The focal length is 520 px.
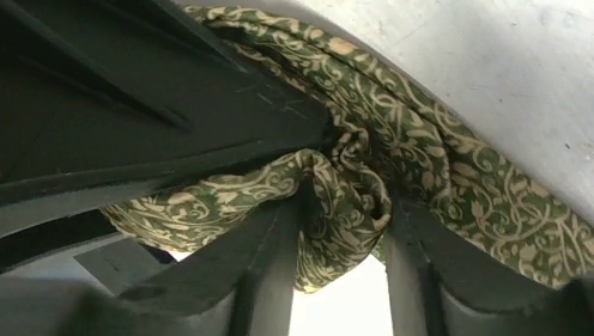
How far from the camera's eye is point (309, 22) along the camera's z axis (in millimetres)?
133

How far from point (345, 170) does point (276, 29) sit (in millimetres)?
40

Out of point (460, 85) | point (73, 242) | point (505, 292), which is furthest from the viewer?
point (73, 242)

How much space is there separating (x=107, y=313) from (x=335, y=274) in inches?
4.14

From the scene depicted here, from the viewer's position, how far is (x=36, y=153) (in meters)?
0.11

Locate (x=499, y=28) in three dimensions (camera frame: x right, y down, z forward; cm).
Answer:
(4.2, -2.9, 10.3)

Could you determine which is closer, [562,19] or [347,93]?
[562,19]

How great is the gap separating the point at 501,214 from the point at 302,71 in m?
0.06

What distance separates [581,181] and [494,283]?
0.06 m

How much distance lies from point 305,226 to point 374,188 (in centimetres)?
2.2

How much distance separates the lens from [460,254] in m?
0.09

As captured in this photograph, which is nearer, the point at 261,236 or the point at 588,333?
the point at 588,333

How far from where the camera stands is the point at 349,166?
0.432 ft

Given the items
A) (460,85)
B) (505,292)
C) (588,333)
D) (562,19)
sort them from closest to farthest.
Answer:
1. (588,333)
2. (505,292)
3. (562,19)
4. (460,85)

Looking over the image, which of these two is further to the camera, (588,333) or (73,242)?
(73,242)

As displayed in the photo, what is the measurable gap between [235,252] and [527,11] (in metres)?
0.07

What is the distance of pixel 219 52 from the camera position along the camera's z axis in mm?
128

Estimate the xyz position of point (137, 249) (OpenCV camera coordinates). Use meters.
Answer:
(-0.100, 0.051, 0.346)

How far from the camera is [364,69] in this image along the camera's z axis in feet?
0.40

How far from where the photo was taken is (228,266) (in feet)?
0.30

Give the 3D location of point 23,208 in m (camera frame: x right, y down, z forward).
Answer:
(-0.052, 0.008, 0.106)

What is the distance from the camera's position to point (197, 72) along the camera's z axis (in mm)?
128

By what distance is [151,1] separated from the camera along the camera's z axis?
121mm
